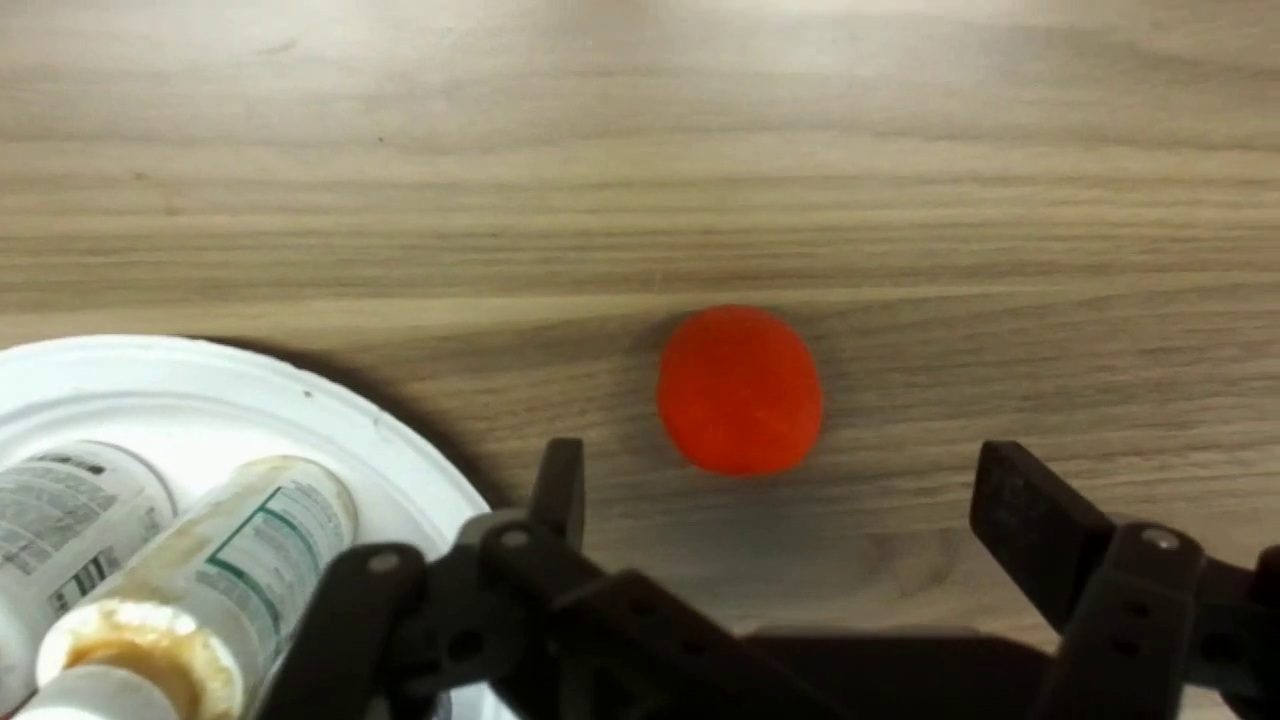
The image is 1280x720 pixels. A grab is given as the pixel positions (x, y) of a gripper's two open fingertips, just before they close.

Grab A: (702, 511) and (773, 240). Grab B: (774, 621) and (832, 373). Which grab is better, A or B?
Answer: A

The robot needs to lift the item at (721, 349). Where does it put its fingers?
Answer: [[626, 433], [840, 330]]

